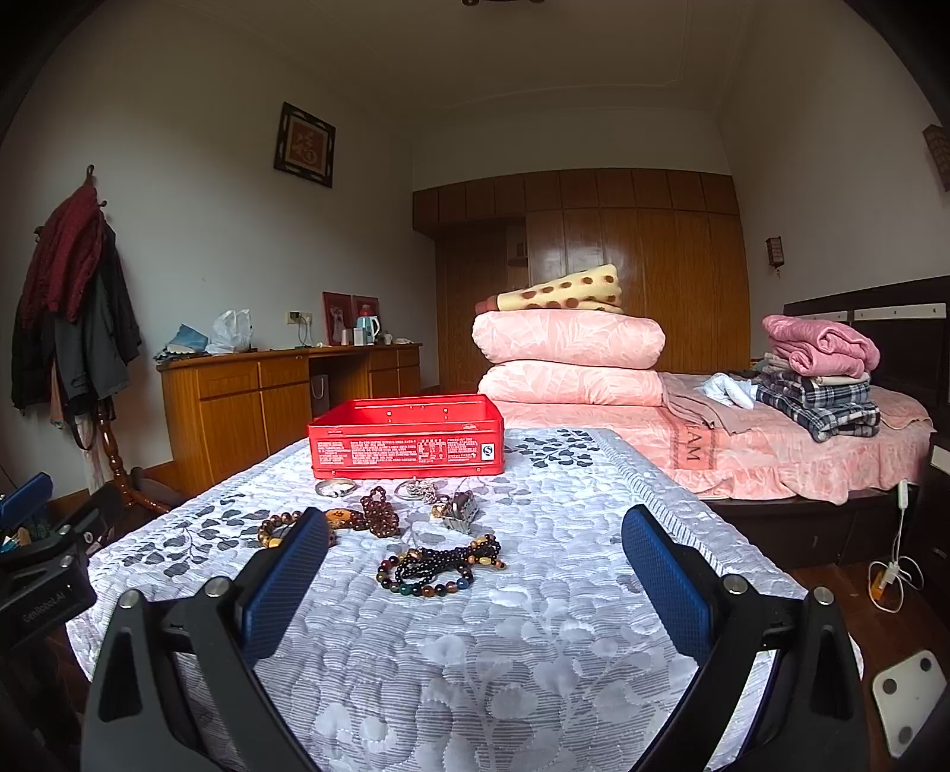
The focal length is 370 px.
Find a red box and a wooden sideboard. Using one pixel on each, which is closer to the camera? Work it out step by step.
Red box: pixel (453, 435), depth ≈ 42.8 cm
Wooden sideboard: pixel (232, 408), depth ≈ 148.9 cm
Depths: 42.8 < 148.9
Answer: red box
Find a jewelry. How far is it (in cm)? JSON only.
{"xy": [423, 564], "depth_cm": 24.0}
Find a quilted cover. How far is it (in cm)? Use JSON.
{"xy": [552, 665], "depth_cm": 14.5}
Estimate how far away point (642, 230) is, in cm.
311.7
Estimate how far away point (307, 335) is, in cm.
254.7
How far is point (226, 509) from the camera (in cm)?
31.8
